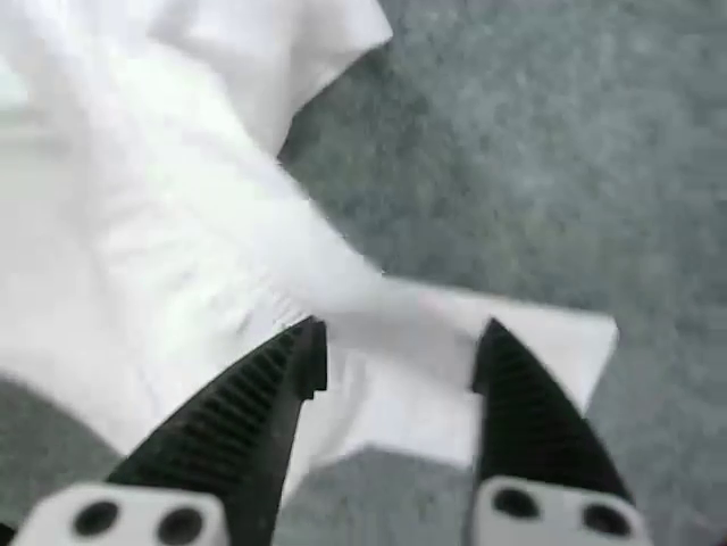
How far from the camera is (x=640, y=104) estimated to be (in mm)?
147

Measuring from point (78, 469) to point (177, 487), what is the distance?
0.181 m

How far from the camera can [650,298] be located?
0.175 metres

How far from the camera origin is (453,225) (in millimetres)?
166

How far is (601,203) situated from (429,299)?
6.2 centimetres

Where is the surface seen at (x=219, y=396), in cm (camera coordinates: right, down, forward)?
(-2.7, 2.5, 10.1)

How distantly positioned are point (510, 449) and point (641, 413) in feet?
0.457

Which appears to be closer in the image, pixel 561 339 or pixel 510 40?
pixel 510 40

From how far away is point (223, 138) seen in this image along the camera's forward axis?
0.155 metres

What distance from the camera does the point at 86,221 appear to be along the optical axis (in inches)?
6.68

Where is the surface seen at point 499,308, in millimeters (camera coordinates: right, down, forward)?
(49, 15, 178)

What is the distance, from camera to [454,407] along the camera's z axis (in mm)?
198

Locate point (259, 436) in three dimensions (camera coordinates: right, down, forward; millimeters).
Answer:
(-17, 30, 92)

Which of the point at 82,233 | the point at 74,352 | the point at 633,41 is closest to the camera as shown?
the point at 633,41

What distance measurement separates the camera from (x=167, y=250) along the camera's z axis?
0.570 ft

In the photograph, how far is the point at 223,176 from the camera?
0.160m

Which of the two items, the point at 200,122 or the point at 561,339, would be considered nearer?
the point at 200,122

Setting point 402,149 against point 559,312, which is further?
point 559,312

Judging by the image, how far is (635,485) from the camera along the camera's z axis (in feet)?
0.705

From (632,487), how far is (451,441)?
0.080 metres

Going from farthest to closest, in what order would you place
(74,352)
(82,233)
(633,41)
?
1. (74,352)
2. (82,233)
3. (633,41)

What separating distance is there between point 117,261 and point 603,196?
0.520 feet

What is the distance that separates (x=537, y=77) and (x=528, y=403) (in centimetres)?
9.3
